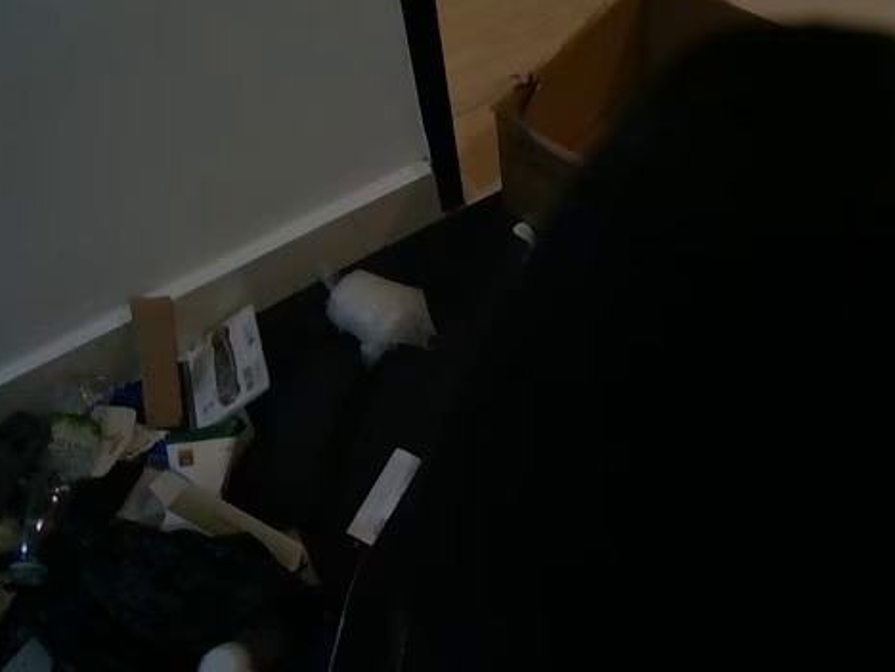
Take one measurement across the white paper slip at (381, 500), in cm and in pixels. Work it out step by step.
True size ~ 8.8 cm
Edges: (359, 538), (409, 454)
Size in the image = sqrt((409 - 359)**2 + (538 - 454)**2) = 98 px
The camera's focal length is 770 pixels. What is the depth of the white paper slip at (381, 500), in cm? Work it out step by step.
Depth = focal length * true size / size in the image = 770 * 8.8 / 98 = 69.1 cm
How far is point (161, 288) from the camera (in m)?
0.769
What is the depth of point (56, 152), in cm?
59.7
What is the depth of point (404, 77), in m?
0.745
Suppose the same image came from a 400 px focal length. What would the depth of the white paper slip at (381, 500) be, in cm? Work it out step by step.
Depth = focal length * true size / size in the image = 400 * 8.8 / 98 = 35.9 cm
